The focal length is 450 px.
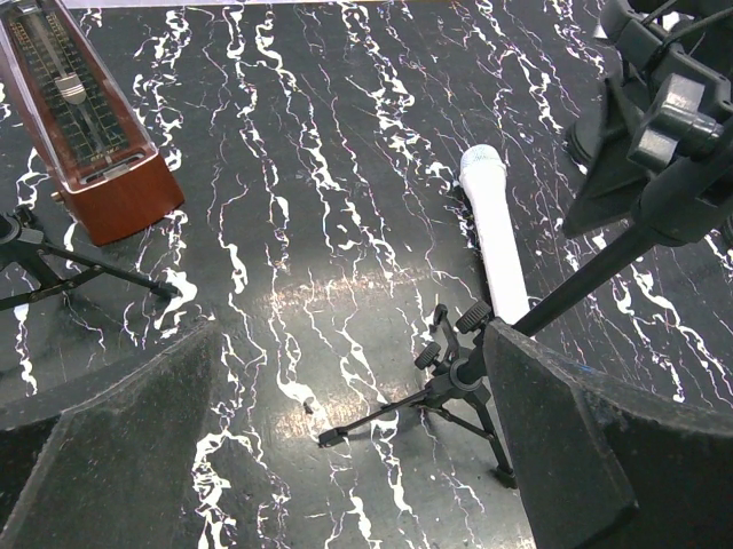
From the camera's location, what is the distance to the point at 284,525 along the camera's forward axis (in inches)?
12.86

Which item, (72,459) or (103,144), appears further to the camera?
(103,144)

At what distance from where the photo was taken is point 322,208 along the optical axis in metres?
0.463

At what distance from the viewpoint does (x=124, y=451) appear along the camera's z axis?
0.088m

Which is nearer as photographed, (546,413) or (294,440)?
(546,413)

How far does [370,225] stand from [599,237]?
261mm

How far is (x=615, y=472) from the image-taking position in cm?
7.5

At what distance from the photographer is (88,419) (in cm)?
7.6

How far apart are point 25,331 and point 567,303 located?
40.2 cm

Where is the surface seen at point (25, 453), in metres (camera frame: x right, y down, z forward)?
(-0.046, 0.024, 0.062)

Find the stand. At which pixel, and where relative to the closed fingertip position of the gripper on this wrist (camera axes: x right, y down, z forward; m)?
[458,382], offset (0.067, 0.050, 0.143)

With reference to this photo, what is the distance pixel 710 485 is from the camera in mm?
56

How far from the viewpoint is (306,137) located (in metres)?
0.505

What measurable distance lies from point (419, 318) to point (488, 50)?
1.432 feet

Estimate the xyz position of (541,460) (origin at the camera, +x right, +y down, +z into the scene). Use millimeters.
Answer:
(43, 43, 104)

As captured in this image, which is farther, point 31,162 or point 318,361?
point 31,162

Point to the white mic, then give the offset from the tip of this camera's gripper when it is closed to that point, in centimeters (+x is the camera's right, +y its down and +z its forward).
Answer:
(495, 229), offset (13.8, -6.7, 29.5)

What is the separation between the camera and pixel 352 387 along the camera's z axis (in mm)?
382

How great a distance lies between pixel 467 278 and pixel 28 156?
1.494 feet
